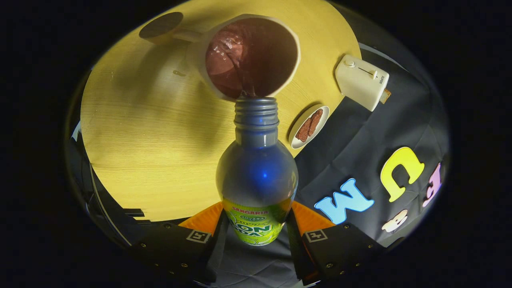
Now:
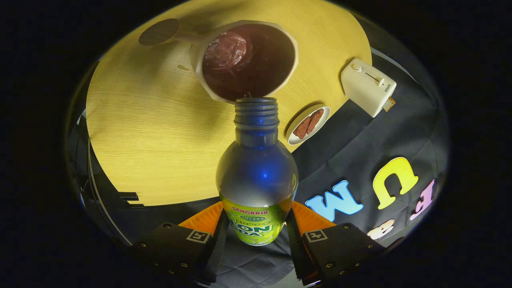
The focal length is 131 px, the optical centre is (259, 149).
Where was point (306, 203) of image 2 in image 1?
[315, 206]
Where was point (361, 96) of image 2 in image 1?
[357, 91]
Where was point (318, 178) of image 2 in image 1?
[324, 179]
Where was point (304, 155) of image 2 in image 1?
[308, 158]
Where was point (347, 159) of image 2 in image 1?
[351, 157]
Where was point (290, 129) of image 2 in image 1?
[292, 133]
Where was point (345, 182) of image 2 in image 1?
[352, 180]
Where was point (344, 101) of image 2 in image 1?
[341, 99]
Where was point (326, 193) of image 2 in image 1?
[335, 194]
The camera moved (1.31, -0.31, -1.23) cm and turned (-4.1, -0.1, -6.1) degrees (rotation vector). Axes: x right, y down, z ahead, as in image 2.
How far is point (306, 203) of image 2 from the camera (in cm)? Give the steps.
Same point in image 1: (315, 206)
Lens distortion: too large to triangulate
Depth by eye ≈ 72.2 cm
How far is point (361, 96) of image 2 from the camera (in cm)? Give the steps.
Same point in image 1: (357, 91)
Lens distortion: too large to triangulate
Depth by eye ≈ 28.3 cm
